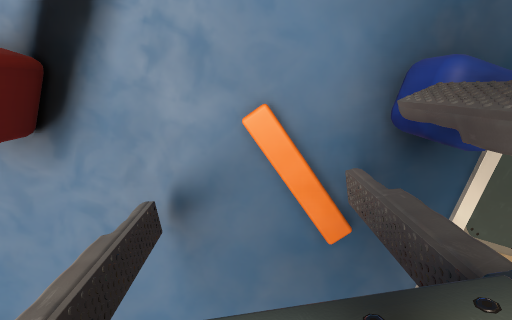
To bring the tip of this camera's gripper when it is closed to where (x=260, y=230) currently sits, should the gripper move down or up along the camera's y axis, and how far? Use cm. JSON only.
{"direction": "down", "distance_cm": 2.7}

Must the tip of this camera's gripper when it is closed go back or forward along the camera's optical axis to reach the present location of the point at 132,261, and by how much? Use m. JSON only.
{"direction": "back", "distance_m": 0.048}

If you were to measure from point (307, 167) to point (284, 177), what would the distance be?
0.060ft

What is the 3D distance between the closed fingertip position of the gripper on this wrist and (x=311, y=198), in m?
0.048

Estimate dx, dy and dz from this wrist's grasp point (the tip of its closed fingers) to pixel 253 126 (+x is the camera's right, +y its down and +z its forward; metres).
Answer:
(0.001, -0.052, 0.006)

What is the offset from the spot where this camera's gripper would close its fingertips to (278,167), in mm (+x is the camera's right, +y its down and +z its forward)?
(19, -23, 13)

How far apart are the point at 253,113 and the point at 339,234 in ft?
0.373

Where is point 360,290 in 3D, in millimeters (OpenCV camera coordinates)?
(88, 110, 255)

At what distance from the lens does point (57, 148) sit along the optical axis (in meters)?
0.221

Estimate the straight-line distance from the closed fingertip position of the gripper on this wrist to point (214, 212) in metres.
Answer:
0.043

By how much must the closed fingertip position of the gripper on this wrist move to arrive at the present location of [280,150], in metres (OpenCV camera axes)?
(0.020, -0.035, 0.010)

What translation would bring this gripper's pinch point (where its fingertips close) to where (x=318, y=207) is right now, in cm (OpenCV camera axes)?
(5.0, 0.7, 2.1)

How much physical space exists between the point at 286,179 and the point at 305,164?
0.69 inches

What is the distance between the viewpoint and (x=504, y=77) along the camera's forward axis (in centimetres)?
16.3

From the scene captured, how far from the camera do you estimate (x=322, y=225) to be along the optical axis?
0.231 meters

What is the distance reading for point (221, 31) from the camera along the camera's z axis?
20.5cm

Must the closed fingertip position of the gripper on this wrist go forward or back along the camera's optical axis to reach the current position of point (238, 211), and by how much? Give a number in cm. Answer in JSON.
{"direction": "forward", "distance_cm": 2.9}

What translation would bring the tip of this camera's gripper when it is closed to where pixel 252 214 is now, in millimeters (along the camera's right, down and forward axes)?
(0, 14, 30)

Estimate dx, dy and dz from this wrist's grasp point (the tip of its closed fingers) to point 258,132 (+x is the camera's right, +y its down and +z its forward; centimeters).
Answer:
(0.4, -4.8, 0.7)

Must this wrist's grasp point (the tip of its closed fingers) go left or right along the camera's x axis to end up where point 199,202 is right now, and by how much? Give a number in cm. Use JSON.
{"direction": "left", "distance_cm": 4.1}
